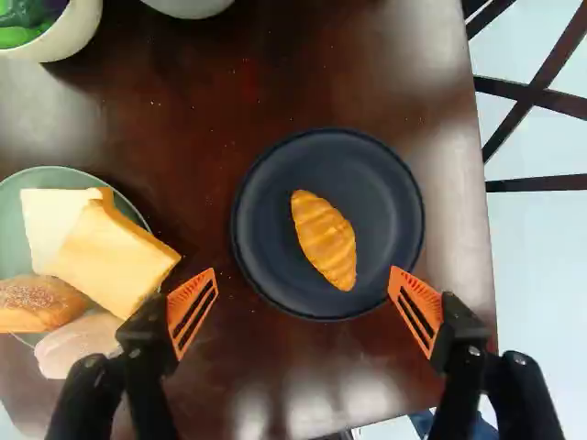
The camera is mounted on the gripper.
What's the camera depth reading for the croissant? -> ~26 cm.
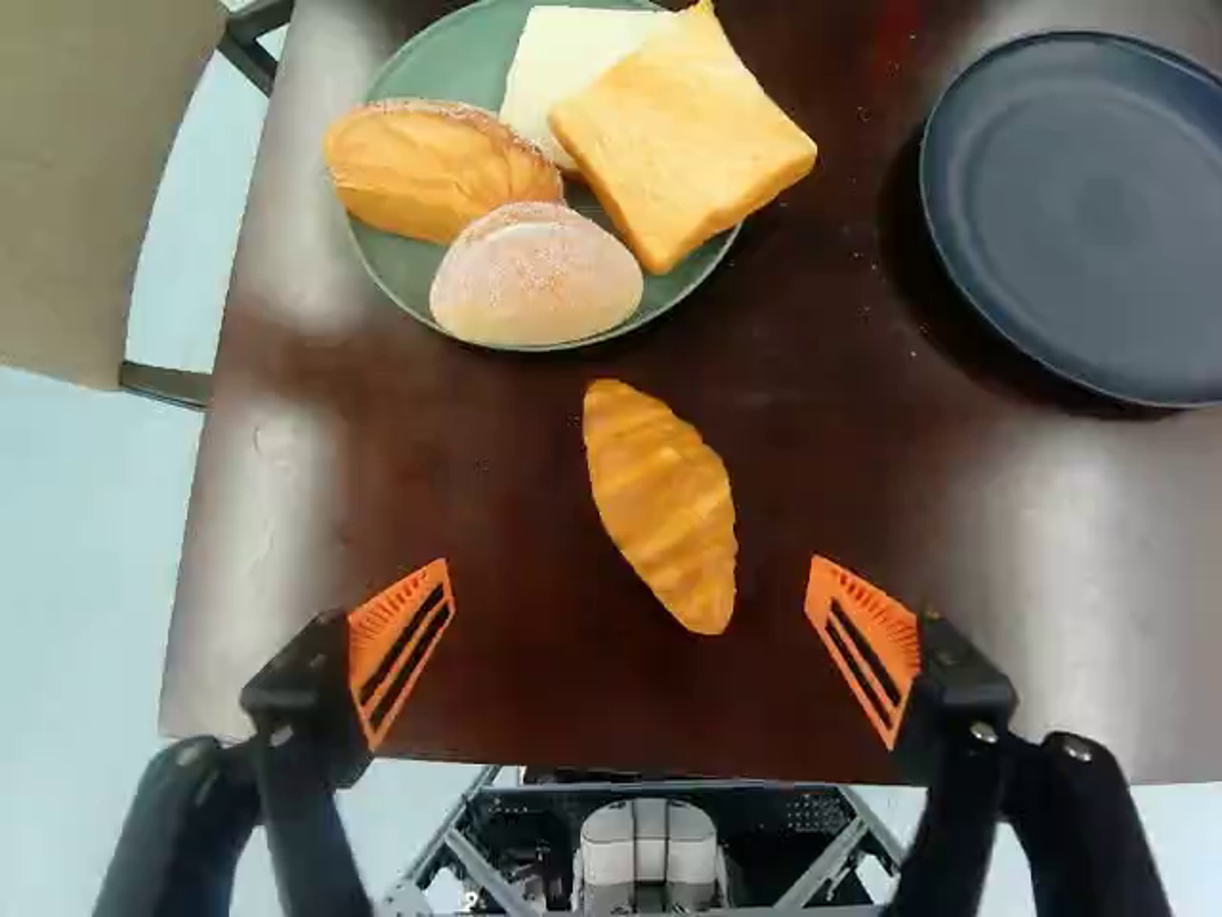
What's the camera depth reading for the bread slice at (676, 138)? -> ~25 cm.
